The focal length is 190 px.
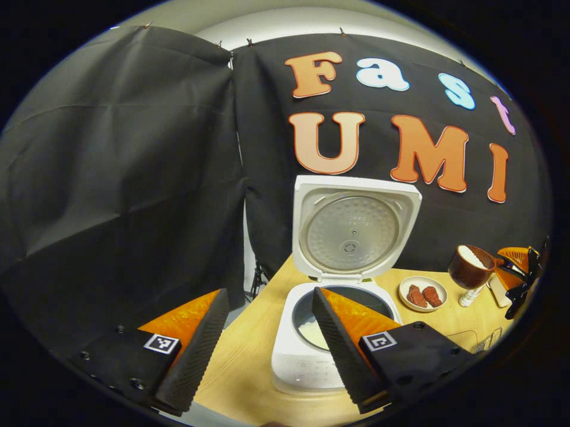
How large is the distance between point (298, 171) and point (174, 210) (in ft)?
1.971

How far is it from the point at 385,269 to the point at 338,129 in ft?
2.176

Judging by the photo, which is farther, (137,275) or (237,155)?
(237,155)

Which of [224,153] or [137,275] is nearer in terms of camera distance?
[137,275]

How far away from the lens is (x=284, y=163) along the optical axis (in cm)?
94.2

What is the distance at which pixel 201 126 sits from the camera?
67.7cm

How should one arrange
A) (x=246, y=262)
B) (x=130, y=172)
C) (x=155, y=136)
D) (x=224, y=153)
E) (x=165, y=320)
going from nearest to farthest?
(x=165, y=320)
(x=130, y=172)
(x=155, y=136)
(x=224, y=153)
(x=246, y=262)

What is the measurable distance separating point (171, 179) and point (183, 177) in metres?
0.062

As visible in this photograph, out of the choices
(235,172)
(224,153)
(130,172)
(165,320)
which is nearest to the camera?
(165,320)

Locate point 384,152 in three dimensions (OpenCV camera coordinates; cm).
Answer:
(41.4, -28.5, 66.9)

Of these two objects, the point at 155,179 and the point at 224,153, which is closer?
the point at 155,179

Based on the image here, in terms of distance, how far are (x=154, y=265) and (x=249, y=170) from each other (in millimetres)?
720

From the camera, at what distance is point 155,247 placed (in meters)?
0.531

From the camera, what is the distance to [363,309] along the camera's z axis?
0.105 metres

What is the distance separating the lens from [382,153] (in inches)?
26.59

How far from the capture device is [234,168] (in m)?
0.950

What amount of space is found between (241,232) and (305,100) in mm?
896

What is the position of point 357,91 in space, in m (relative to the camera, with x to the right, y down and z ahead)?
(0.340, -0.614, 0.632)

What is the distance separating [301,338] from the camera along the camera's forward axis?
0.835ft

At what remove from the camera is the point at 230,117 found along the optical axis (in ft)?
2.827

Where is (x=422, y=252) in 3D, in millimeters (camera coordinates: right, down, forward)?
(632, 193, 684)

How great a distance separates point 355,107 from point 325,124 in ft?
0.564

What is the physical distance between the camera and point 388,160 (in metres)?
0.672
